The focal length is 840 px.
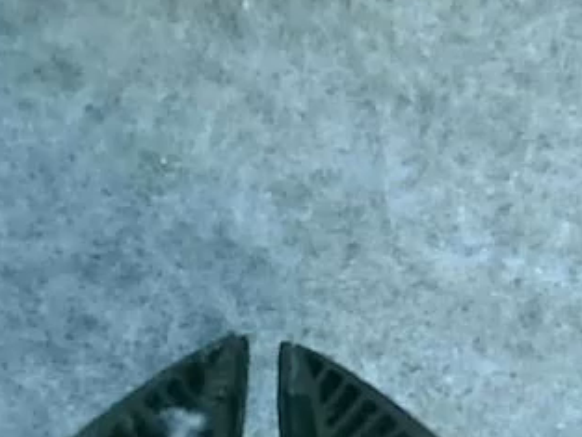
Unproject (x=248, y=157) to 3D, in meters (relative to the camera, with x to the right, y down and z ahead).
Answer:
(-0.007, -0.010, 0.136)

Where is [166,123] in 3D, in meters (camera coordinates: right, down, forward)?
(-0.020, -0.015, 0.135)

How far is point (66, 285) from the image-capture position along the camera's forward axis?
132 mm

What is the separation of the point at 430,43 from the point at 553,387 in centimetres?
6.0

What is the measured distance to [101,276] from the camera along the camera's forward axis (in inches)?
5.22

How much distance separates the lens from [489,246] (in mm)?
138

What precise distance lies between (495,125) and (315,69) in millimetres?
32

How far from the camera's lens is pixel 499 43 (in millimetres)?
140

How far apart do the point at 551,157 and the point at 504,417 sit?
44mm

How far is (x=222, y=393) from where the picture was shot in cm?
10.9

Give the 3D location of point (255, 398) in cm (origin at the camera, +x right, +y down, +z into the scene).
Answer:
(-0.5, 2.8, 13.1)

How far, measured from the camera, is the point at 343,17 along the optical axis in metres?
0.139

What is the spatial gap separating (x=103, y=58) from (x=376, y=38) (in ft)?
0.146

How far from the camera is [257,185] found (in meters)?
0.135

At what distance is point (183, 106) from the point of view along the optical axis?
0.136 meters

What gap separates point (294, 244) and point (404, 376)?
0.091 feet

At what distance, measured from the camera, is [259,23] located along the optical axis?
138 mm

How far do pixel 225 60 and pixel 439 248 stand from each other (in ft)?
0.153
